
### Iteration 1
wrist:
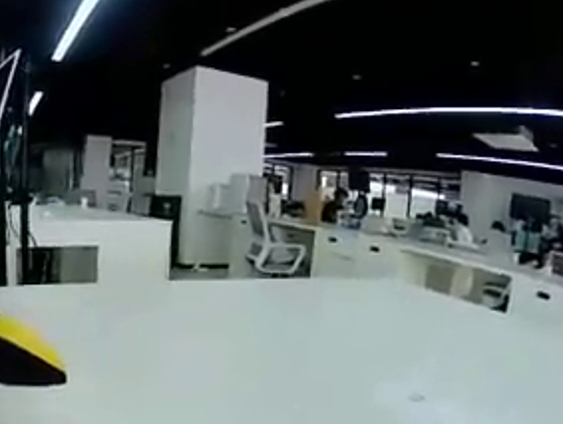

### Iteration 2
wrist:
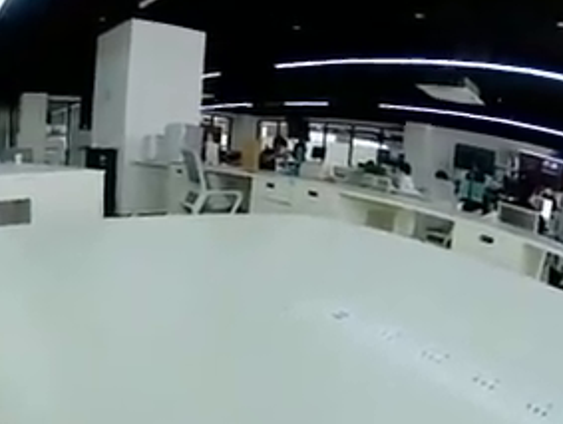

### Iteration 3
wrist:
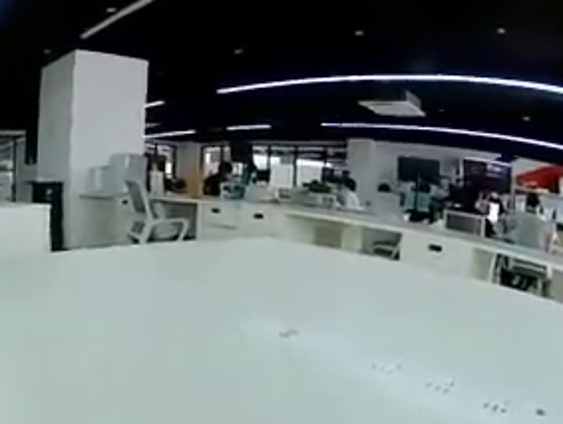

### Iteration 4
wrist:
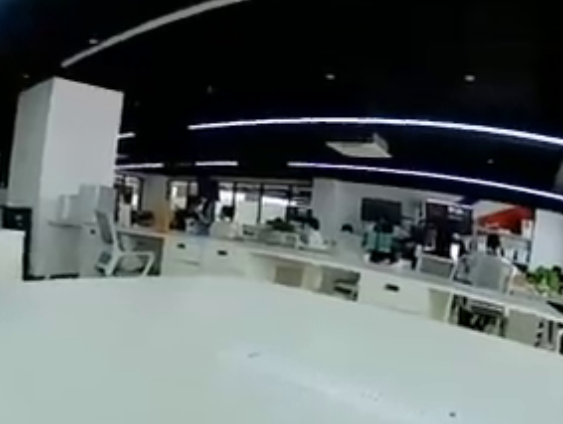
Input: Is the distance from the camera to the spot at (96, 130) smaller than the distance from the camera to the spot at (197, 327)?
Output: No.
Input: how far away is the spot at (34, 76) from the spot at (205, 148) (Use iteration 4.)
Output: ~2.4 metres.
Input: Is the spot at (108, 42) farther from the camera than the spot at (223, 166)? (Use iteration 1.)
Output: No.
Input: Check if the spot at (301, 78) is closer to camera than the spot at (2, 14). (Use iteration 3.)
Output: No.
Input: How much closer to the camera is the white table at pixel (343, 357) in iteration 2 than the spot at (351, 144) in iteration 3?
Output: 5.2 metres.
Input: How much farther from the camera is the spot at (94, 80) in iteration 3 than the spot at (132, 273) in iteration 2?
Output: 4.1 metres.
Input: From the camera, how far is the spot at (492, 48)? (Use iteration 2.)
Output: ~4.0 metres.
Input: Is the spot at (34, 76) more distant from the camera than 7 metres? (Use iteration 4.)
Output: No.
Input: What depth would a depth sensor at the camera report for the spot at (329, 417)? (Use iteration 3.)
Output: ~0.2 metres.
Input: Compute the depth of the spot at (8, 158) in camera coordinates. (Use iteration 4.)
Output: ~4.8 metres.
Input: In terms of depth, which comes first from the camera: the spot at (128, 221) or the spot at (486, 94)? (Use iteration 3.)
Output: The spot at (128, 221).
